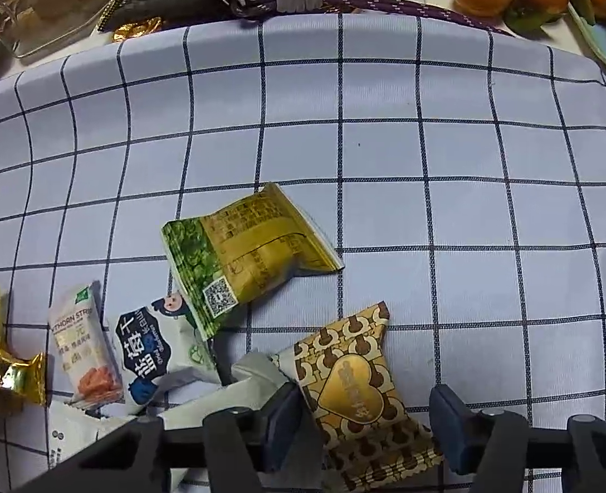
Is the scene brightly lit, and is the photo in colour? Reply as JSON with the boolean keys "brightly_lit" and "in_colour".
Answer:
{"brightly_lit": true, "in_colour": true}
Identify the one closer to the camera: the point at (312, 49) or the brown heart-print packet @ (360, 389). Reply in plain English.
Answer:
It's the brown heart-print packet @ (360, 389).
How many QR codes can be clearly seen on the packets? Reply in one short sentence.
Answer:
There is one clearly visible QR code.
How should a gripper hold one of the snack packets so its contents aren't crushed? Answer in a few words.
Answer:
Gently, with a light squeeze
